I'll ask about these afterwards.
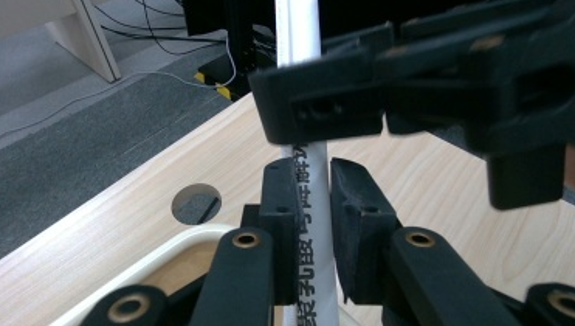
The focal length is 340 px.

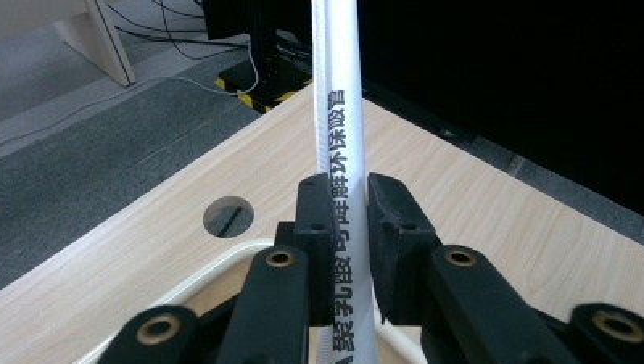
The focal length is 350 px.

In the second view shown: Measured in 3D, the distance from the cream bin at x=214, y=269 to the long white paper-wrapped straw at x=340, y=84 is 9.9 cm.
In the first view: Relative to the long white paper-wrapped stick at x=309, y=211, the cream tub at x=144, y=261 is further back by 4.7 cm.
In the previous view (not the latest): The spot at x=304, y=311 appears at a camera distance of 8.7 cm.
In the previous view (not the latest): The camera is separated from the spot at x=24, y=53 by 171.4 cm.
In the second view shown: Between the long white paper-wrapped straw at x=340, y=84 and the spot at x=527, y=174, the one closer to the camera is the long white paper-wrapped straw at x=340, y=84.
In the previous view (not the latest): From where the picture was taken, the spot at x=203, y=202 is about 35.9 cm away.
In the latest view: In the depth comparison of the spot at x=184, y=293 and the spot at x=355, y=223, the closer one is the spot at x=355, y=223.
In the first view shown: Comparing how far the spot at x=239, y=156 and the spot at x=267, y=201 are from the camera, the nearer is the spot at x=267, y=201.
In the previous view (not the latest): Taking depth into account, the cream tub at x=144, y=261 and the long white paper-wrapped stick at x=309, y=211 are 8.7 cm apart.
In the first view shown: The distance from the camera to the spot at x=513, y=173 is 9.1 cm.
